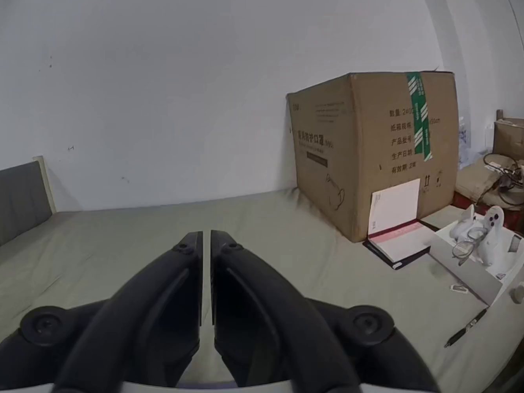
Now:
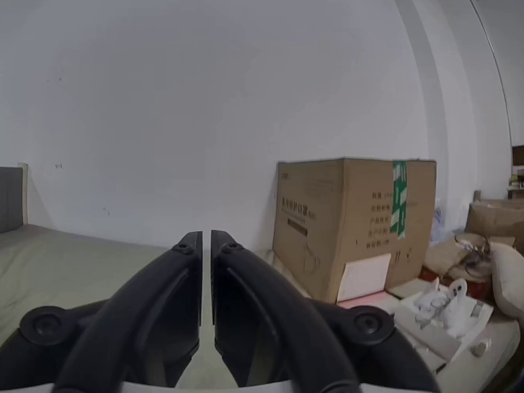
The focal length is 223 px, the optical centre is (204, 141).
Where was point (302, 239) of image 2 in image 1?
[324, 171]
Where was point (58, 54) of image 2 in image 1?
[43, 44]
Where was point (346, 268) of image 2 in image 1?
[373, 198]
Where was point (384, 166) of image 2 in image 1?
[397, 79]
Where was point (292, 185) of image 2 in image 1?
[304, 116]
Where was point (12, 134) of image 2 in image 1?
[21, 133]
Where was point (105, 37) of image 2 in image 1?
[84, 13]
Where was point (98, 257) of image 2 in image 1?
[124, 226]
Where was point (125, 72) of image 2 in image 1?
[111, 39]
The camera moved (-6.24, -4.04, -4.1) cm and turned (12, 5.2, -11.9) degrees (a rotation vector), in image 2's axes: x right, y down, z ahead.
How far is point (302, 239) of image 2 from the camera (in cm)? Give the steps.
Same point in image 1: (324, 171)
Lens distortion: too large to triangulate
Depth by eye ≈ 78.4 cm
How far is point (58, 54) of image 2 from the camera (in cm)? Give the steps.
Same point in image 1: (43, 44)
Lens distortion: too large to triangulate
Depth by eye ≈ 122.7 cm
